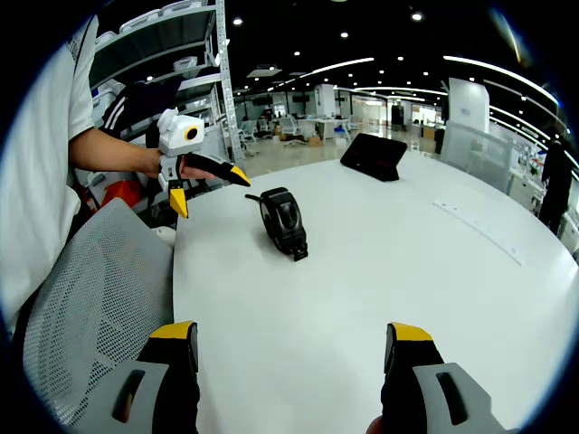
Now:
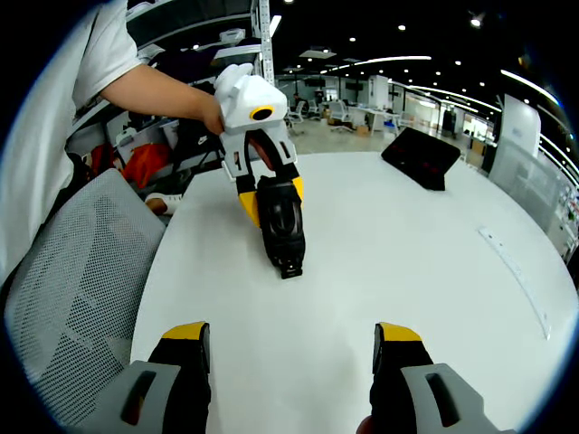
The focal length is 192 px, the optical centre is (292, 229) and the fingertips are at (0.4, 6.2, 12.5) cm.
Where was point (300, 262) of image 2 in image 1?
[305, 247]
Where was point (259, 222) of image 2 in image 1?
[264, 225]
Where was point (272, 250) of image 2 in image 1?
[282, 242]
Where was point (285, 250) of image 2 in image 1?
[292, 239]
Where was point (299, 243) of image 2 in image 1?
[302, 232]
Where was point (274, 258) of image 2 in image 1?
[285, 247]
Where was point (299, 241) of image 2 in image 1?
[302, 231]
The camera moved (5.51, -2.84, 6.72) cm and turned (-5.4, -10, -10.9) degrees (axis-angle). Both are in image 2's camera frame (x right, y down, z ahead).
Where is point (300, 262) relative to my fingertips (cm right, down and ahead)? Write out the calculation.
Same point in image 1: (305, 247)
Lens distortion: small
With the camera's turn undone = (305, 247) rotated by (5.4, 10, 10.9) degrees = (337, 235)
Disparity in x = 337 - 300 = 37 px
Pixels from centre = 337 - 292 = 45 px
Depth = (focal length * move right - pixels from centre * move ahead) / disparity = (192 * 5.51 - 45 * 6.72) / 37 = (1057.92 - 302.4) / 37 = 755.52 / 37 = 20.4 cm
Right of the camera = (x - centre x) * depth / focal length = (300 - 292) * 20.4 / 192 = 0.8 cm
Down from the camera = (y - centre y) * depth / focal length = (262 - 229) * 20.4 / 192 = 3.5 cm
Offset = (right, down, depth) - fingertips = (0.8, 3.5, 20.4) - (0.4, 6.2, 12.5) = (0.4, -2.7, 7.9) cm
Between the fingers? no
